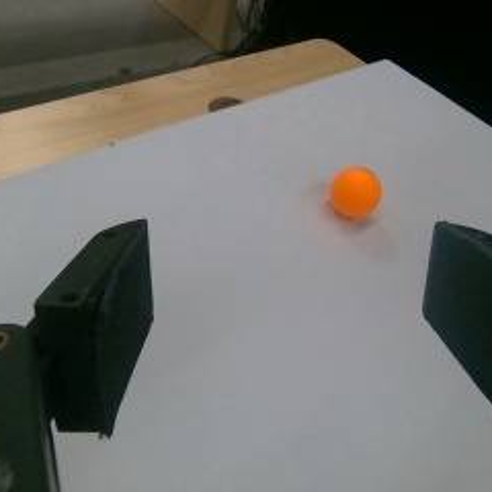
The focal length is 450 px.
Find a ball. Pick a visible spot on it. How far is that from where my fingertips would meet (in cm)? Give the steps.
Where the fingertips would meet: at (283, 254), depth: about 11.2 cm
Ball: at (357, 191), depth: about 34.4 cm
Ahead = object depth - fingertip depth = 34.4 - 11.2 = 23.2 cm
Right of the fingertips: about 7.8 cm
Down from the fingertips: about -4.4 cm
Total distance = sqrt(ahead^2 + right^2 + down^2) = sqrt(23.2^2 + 7.8^2 + (-4.4)^2) = 24.9 cm
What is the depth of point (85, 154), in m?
0.356
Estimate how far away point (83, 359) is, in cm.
7.0
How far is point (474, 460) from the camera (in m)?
0.256
